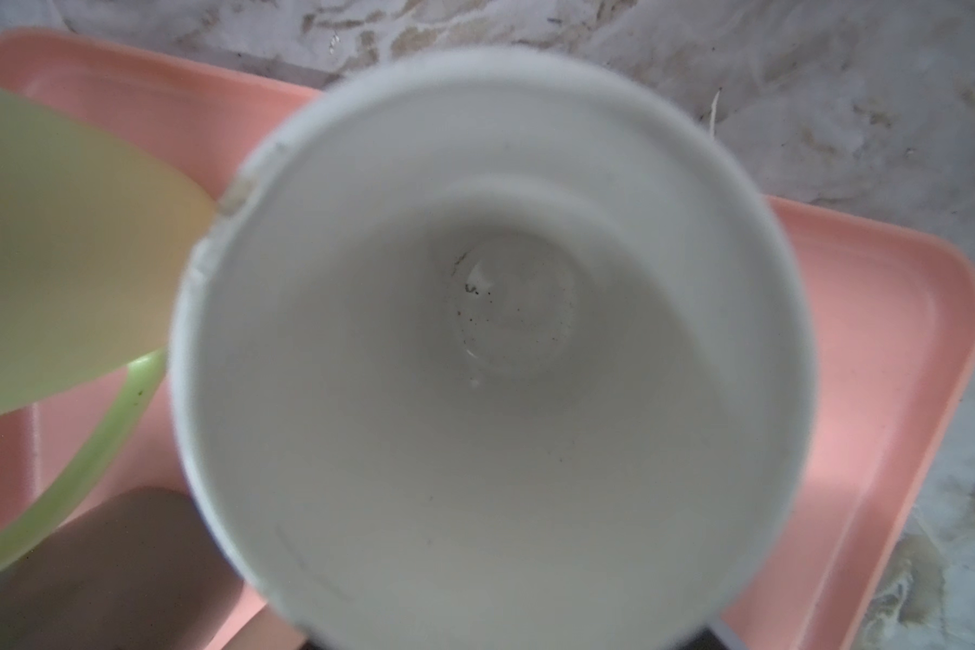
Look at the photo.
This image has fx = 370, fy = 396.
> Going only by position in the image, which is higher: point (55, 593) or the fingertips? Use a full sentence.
The fingertips are higher in the image.
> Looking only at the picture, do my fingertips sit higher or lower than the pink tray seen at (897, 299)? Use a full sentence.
The fingertips are lower in the picture.
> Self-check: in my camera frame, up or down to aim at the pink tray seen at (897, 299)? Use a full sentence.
To face the pink tray head-on, the arm should shift in its camera frame up.
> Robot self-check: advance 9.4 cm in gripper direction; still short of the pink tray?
no
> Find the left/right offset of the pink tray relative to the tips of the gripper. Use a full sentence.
The off-center distance of the pink tray from the gripper centerline is 15.0 cm right.
